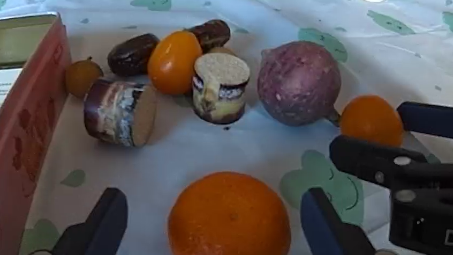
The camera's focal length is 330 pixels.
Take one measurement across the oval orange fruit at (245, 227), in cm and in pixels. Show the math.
True span ≈ 4.5 cm
Edge pixels: (168, 240), (288, 220)
Span in pixels = sqrt((288 - 168)^2 + (240 - 220)^2) = 122 px
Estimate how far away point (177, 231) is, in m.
0.112
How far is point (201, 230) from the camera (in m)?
0.107
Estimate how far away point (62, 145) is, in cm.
17.5
